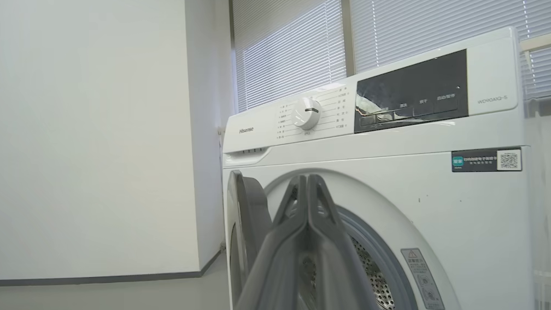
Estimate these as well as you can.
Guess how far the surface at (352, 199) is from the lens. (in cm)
Approx. 37 cm.
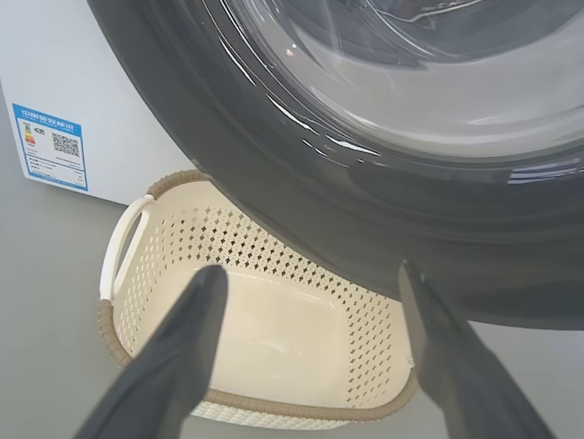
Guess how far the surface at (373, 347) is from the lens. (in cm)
Approx. 42 cm.
